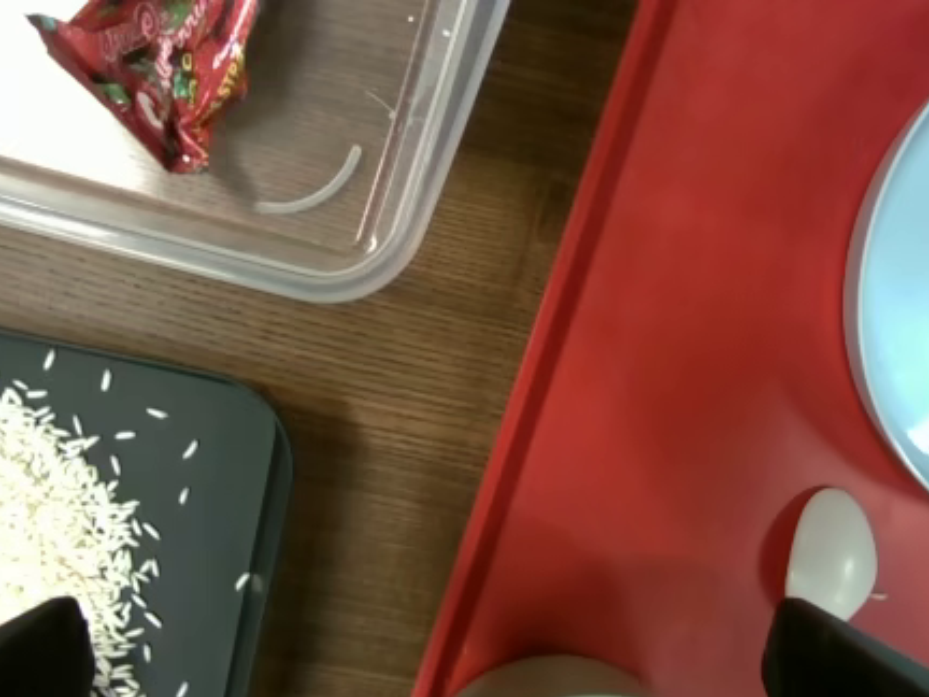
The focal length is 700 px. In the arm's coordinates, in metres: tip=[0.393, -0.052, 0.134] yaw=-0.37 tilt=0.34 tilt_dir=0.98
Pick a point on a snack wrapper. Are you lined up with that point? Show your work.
Snack wrapper: pixel (153, 52)
Where the gripper would land: (396, 434)
Offset right in the image ≈ -0.067 m
Offset up in the image ≈ 0.111 m
Image right, in the arm's axes = (cos(yaw), sin(yaw)) = (cos(-0.37), sin(-0.37)) = (0.932, -0.362)
Image up, in the arm's axes = (-sin(yaw), cos(yaw)) = (0.362, 0.932)
Move = offset right * image right + offset up * image up = -0.067 * (0.932, -0.362) + 0.111 * (0.362, 0.932) = (-0.022, 0.128) m
New position = tip + move = (0.393, -0.052) + (-0.022, 0.128) = (0.371, 0.076) m
Distance to move = sqrt((-0.022)^2 + 0.128^2) = 0.130 m
Lined up (within 0.02 m)? 0.130 >= 0.02, so no
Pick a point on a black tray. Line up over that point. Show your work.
Black tray: pixel (224, 530)
Where the gripper would land: (396, 434)
Offset right in the image ≈ -0.057 m
Offset up in the image ≈ -0.032 m
Image right, in the arm's axes = (cos(yaw), sin(yaw)) = (cos(-0.37), sin(-0.37)) = (0.932, -0.362)
Image up, in the arm's axes = (-sin(yaw), cos(yaw)) = (0.362, 0.932)
Move = offset right * image right + offset up * image up = -0.057 * (0.932, -0.362) + (-0.032) * (0.362, 0.932) = (-0.065, -0.009) m
New position = tip + move = (0.393, -0.052) + (-0.065, -0.009) = (0.328, -0.061) m
Distance to move = sqrt((-0.065)^2 + (-0.009)^2) = 0.066 m
Lined up to begin with (within 0.02 m)? 0.066 >= 0.02, so no
